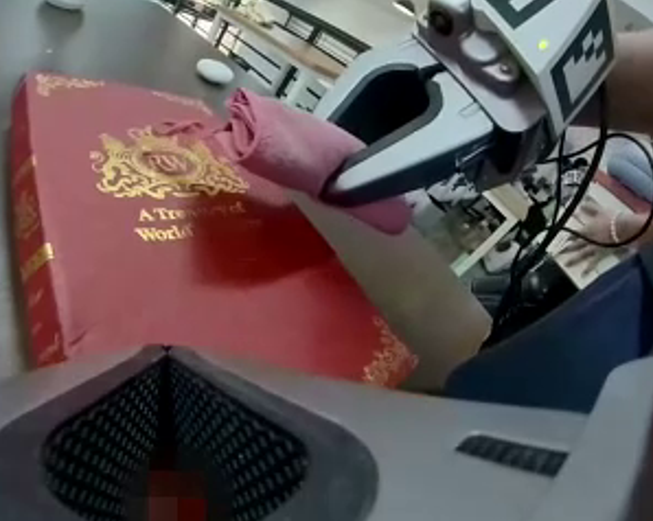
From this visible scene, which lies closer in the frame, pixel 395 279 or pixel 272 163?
pixel 272 163

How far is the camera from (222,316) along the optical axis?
0.458 ft

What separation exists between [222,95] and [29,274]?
0.446 metres

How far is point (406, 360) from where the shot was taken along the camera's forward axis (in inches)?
7.69

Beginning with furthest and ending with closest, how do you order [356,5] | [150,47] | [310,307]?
[356,5] > [150,47] > [310,307]

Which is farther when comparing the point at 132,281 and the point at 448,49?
the point at 448,49

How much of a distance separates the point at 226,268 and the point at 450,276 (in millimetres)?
397

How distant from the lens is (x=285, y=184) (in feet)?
0.566

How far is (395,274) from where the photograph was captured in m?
0.385

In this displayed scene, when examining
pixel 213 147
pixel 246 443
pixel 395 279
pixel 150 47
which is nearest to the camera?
pixel 246 443

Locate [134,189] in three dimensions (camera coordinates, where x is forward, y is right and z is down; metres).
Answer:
(0.149, -0.097, -0.035)

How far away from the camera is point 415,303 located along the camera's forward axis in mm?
372

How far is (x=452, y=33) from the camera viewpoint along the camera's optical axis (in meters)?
0.176

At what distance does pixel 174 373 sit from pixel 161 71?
460mm

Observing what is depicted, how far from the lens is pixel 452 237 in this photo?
370.3 centimetres

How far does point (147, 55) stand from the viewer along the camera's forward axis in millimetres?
400

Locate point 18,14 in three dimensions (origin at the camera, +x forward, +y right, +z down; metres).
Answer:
(0.253, -0.427, -0.370)

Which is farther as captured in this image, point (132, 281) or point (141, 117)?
point (141, 117)

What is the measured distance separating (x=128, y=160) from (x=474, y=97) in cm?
20.0

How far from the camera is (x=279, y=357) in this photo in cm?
14.5

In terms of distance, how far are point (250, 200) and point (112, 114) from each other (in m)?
0.112

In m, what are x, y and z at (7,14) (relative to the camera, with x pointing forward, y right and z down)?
(0.236, -0.431, -0.360)

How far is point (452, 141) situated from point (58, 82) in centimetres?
25.4
